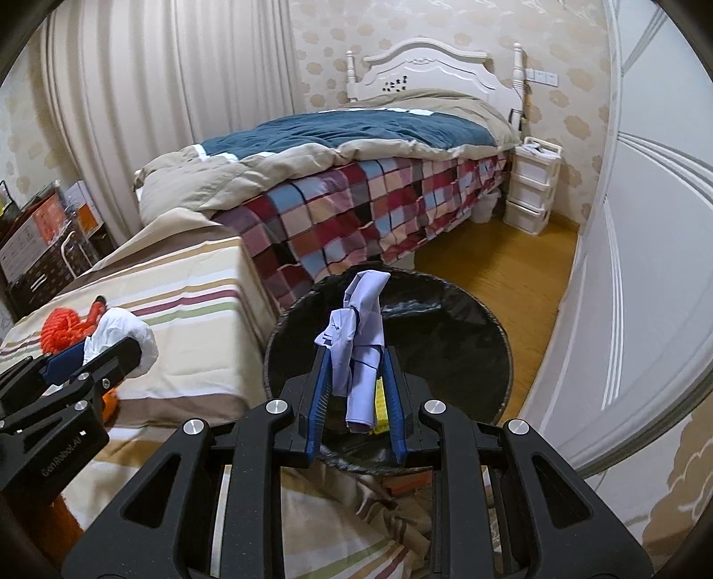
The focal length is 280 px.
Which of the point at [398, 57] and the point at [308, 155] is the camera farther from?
My answer is the point at [398, 57].
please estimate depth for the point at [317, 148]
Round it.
Roughly 0.57 metres.
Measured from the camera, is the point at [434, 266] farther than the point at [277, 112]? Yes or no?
No.
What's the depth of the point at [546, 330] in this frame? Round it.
Roughly 0.93 metres from the viewpoint.
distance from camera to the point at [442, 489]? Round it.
The depth is 0.05 metres.
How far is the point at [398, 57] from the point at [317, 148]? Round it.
~1.91 metres
